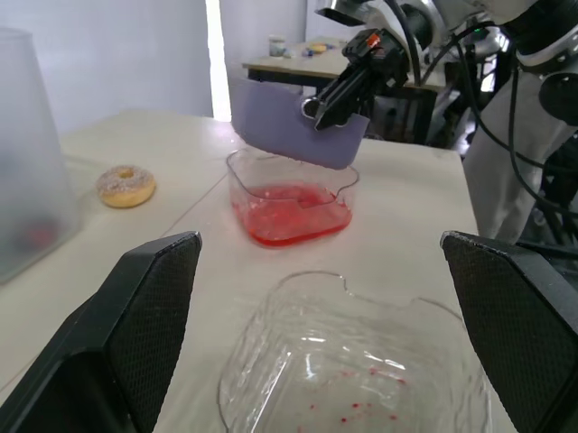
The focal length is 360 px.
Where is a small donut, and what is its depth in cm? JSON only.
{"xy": [127, 185], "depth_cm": 49.0}
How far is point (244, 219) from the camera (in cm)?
43.4
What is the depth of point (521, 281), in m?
0.068
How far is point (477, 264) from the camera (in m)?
0.084
